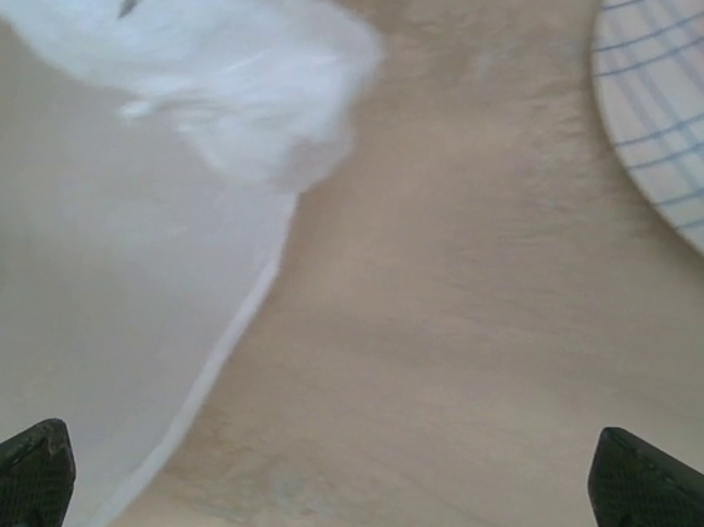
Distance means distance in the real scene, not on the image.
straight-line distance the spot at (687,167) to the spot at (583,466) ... 0.136 m
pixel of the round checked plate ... (687,140)
